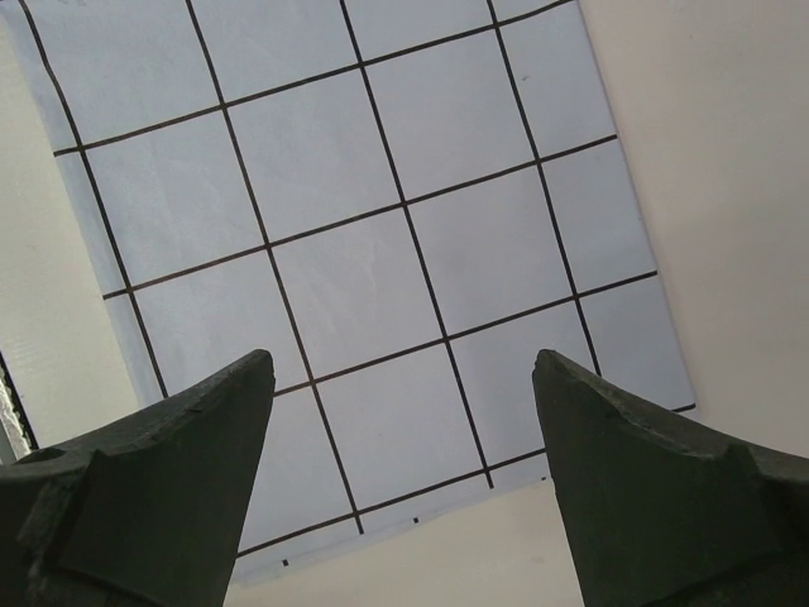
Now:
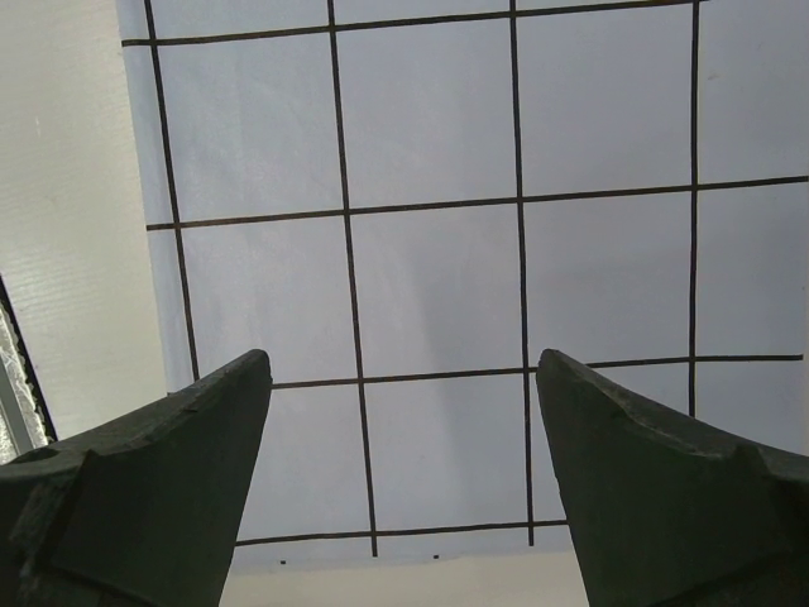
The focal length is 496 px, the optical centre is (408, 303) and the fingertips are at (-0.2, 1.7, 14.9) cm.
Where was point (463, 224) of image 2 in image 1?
[364, 234]
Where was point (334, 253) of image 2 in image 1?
[265, 282]
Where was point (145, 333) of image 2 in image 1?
[118, 378]
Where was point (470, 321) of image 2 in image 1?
[391, 310]
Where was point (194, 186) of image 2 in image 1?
[137, 254]
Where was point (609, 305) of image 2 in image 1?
[500, 269]
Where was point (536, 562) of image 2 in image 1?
[500, 503]
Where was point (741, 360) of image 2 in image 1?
[613, 287]
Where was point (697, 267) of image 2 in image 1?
[557, 222]
